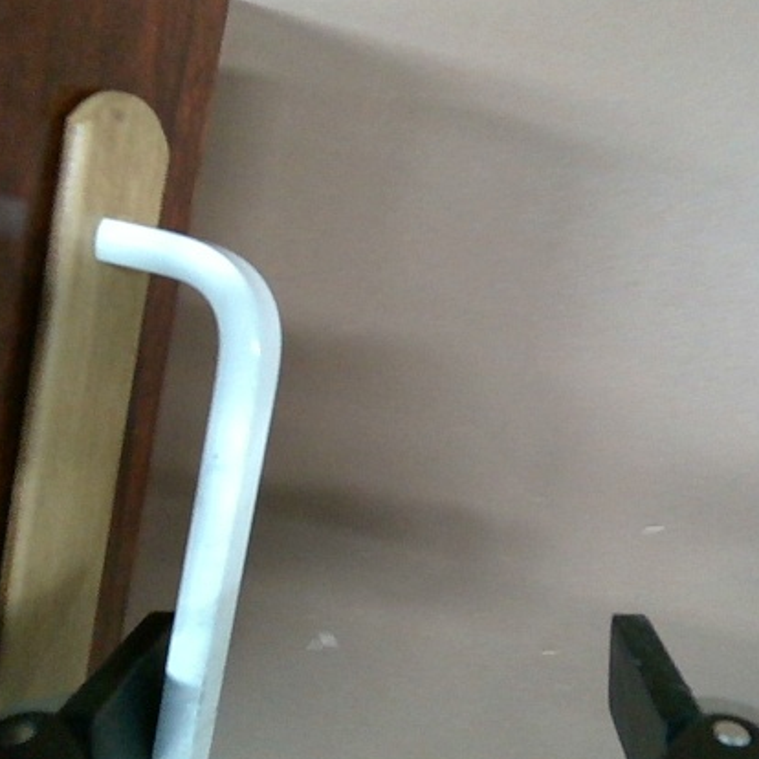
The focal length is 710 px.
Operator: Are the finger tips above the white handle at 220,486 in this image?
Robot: No.
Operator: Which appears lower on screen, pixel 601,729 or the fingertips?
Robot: Pixel 601,729.
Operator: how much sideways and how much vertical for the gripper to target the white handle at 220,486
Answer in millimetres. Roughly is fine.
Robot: Left 28 millimeters; up 48 millimeters.
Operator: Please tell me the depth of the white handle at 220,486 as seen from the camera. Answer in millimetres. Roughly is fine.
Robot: 123 millimeters.
